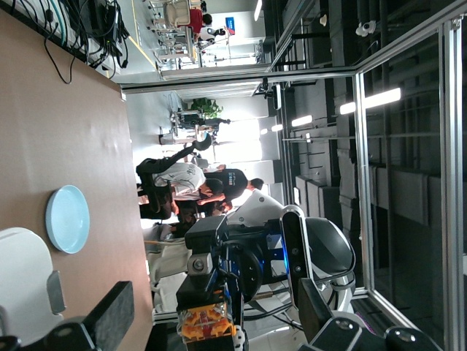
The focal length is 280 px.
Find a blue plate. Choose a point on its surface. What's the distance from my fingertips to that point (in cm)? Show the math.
Where the fingertips would meet: at (218, 285), depth ~ 16.4 cm
Blue plate: at (67, 212), depth ~ 76.5 cm
Forward = object depth - fingertip depth = 76.5 - 16.4 = 60.1 cm
Right of the fingertips ~ -44.8 cm
Down from the fingertips ~ 3.0 cm
Distance = sqrt(forward**2 + right**2 + down**2) = sqrt(60.1**2 + (-44.8)**2 + 3.0**2) = 75.0 cm
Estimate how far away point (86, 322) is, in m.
0.115
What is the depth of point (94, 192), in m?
0.966
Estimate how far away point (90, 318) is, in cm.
11.5
